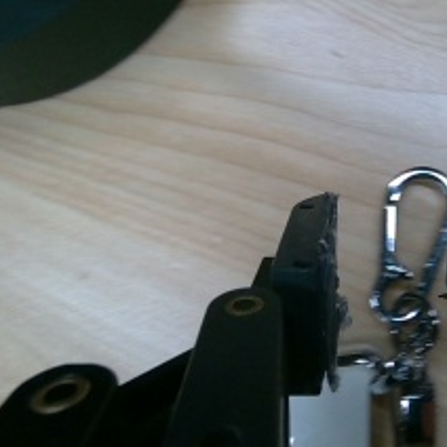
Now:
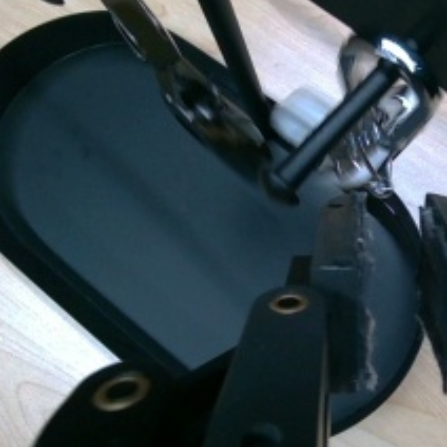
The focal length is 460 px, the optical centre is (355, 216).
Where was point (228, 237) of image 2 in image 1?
out of view
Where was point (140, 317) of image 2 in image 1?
out of view
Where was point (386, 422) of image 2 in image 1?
[212, 36]
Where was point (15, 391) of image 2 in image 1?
out of view
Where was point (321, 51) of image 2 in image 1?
out of view
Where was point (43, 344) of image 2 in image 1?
out of view
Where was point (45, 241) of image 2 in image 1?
out of view
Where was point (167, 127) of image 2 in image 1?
out of view
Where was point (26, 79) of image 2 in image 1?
out of view
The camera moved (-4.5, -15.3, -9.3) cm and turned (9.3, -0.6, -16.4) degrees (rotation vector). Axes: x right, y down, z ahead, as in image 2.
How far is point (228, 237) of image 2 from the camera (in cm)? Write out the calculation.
In image 1: out of view, so can't triangulate
Depth ≈ 26.7 cm
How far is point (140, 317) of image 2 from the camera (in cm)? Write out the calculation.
In image 1: out of view, so can't triangulate
Depth ≈ 25.7 cm
